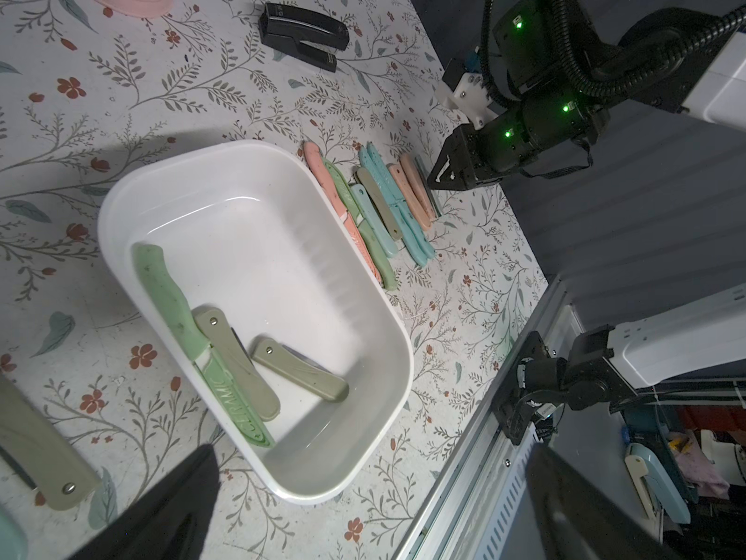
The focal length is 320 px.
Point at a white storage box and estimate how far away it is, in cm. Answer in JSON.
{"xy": [262, 228], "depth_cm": 30.9}
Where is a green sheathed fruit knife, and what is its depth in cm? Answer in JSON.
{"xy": [175, 310], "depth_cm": 24.1}
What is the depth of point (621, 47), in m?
0.267
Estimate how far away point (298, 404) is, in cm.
28.5
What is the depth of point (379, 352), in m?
0.322
